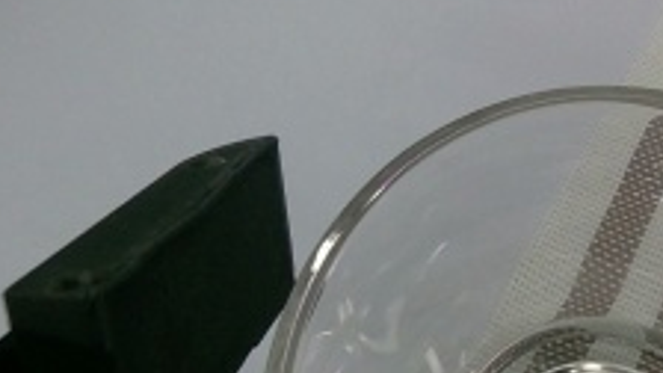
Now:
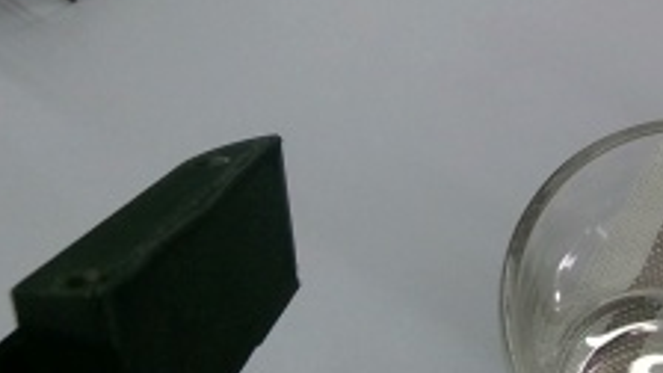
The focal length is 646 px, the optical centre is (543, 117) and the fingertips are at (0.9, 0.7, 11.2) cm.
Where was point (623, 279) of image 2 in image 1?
[547, 306]
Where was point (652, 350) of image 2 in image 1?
out of view
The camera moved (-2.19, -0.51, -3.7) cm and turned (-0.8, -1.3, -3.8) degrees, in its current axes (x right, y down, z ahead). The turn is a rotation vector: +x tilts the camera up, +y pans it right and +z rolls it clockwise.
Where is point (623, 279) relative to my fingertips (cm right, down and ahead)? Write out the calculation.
Same point in image 1: (547, 306)
Lens distortion: small
Without the rotation = (547, 306) rotated by (0.8, 1.3, 3.8) degrees = (549, 297)
Disparity in x = 549 - 623 = -74 px
Pixels from centre = 549 - 543 = 6 px
Depth = (focal length · move right - pixels from centre · move ahead) / disparity = (646 · (-2.19) - 6 · (-3.7)) / (-74) = (-1414.74 - (-22.2)) / (-74) = -1392.54 / (-74) = 18.8 cm
Right of the camera = (x - centre x) · depth / focal length = (623 - 543) · 18.8 / 646 = 2.3 cm
Down from the camera = (y - centre y) · depth / focal length = (279 - 117) · 18.8 / 646 = 4.7 cm
From the fingertips = (right, down, depth) - fingertips = (2.3, 4.7, 18.8) - (0.9, 0.7, 11.2) = (1.4, 4.0, 7.6) cm
Would closing now pinch that exact spot? no
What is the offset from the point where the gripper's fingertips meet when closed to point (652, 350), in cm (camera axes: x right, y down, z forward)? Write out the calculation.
Same point in image 1: out of view, so can't triangulate
Depth ≈ 18.1 cm
Right of the camera = (x - centre x) · depth / focal length = (652 - 543) · 18.1 / 646 = 3.1 cm
Down from the camera = (y - centre y) · depth / focal length = (350 - 117) · 18.1 / 646 = 6.5 cm
From the fingertips = (right, down, depth) - fingertips = (3.1, 6.5, 18.1) - (0.9, 0.7, 11.2) = (2.2, 5.8, 6.9) cm
Would closing now pinch that exact spot? no
